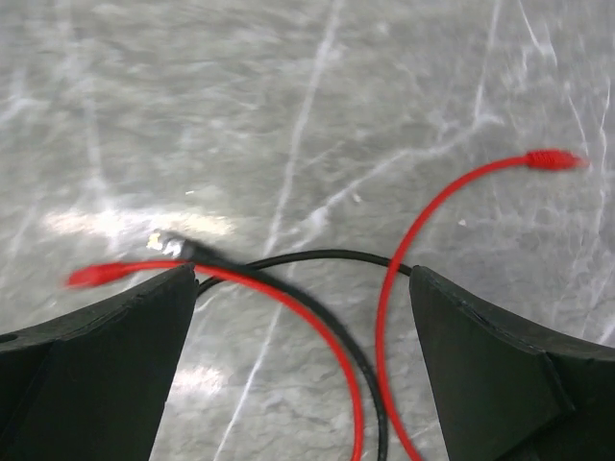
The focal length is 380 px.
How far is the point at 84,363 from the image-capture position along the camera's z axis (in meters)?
0.08

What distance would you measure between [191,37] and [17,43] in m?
0.12

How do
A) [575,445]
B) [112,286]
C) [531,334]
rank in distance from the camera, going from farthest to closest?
[112,286] > [531,334] > [575,445]

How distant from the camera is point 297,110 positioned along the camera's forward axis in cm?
26.4

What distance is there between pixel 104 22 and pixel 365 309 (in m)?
0.27

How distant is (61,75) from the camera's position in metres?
0.26

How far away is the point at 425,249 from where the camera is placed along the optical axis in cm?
26.4

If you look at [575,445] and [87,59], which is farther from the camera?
[87,59]

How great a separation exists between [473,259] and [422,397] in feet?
0.34

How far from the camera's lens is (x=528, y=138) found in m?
0.27

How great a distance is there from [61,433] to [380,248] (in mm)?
213

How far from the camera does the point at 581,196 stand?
0.27m

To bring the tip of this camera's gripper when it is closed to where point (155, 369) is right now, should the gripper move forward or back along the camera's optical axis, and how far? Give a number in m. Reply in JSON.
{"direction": "back", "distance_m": 0.036}

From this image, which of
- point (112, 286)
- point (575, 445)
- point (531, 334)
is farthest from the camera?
point (112, 286)

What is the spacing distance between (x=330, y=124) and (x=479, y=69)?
0.12m

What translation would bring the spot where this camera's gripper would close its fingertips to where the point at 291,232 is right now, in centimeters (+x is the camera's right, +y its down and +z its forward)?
(-1.1, -1.5, 11.2)

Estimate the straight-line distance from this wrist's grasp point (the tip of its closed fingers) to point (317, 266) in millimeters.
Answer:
113

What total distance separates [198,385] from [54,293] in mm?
117

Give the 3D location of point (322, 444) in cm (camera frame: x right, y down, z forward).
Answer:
(0.5, 14.8, 25.8)

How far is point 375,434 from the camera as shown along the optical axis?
0.26 meters

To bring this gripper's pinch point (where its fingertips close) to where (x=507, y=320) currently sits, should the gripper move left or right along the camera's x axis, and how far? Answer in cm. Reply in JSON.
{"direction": "right", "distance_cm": 5.2}

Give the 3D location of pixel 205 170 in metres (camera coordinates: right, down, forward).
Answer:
(-0.076, -0.040, 0.261)

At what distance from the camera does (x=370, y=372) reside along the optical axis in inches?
10.14

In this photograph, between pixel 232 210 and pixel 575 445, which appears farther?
pixel 232 210

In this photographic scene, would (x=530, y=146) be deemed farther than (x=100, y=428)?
Yes

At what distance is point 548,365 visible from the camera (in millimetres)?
62

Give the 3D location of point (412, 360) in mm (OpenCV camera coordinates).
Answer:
(68, 92, 262)
